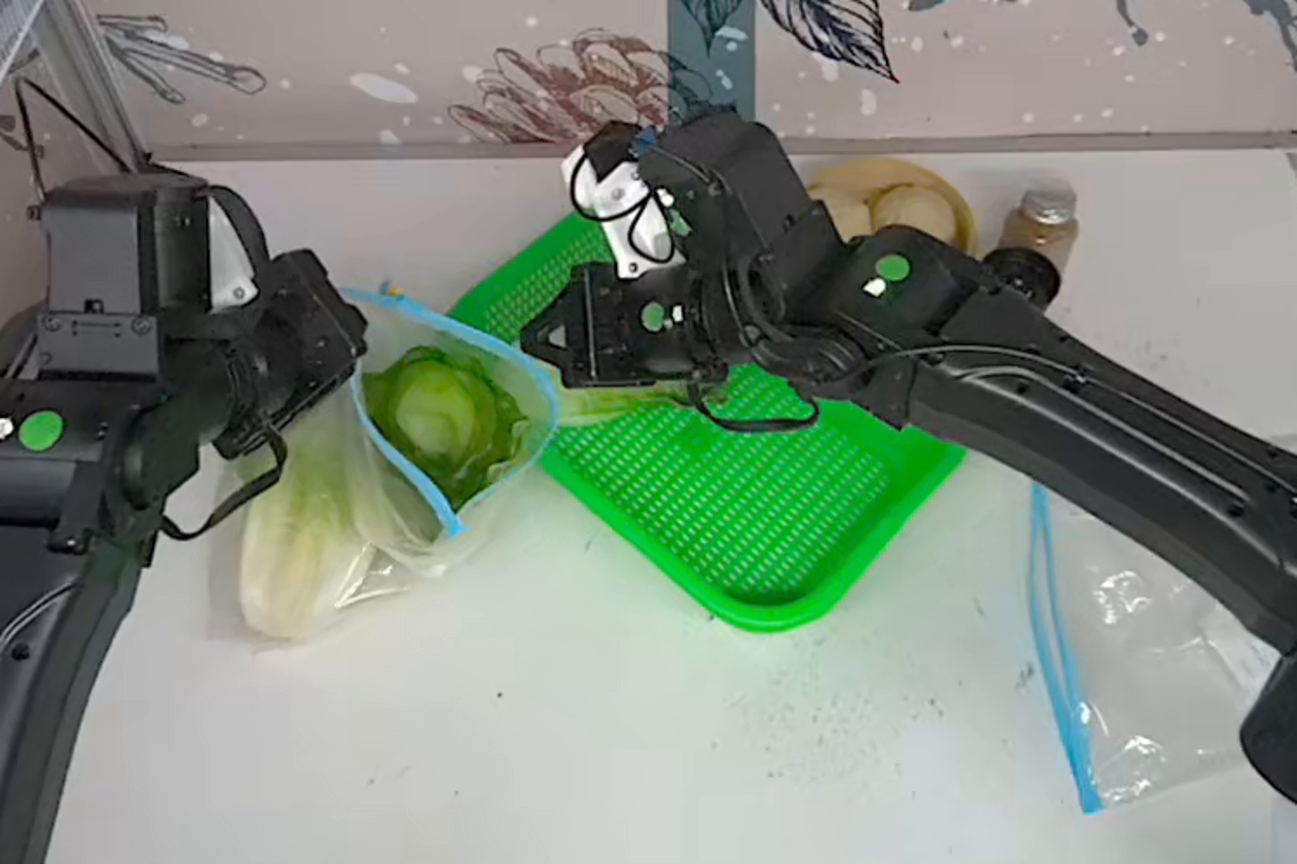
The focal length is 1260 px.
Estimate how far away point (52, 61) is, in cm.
115.2
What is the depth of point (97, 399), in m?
0.477
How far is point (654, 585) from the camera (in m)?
0.868
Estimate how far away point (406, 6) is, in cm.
116.9
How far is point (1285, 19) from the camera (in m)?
1.206
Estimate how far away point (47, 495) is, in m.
0.454
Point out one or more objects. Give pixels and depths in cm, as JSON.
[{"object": "brown spice shaker", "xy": [1046, 221], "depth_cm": 104.4}]
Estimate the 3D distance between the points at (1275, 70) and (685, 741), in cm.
86.7
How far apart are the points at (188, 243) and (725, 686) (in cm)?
53.2
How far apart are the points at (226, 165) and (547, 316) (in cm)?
65.4
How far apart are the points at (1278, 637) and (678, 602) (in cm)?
44.4
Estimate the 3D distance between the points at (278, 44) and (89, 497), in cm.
81.4
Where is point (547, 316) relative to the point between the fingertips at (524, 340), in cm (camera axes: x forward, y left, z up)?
-2.3, -1.6, 1.6
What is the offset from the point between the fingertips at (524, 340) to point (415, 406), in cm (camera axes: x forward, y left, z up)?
6.1, 7.8, -4.7
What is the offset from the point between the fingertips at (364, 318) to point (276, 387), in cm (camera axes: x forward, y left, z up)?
-12.1, 1.4, -2.7
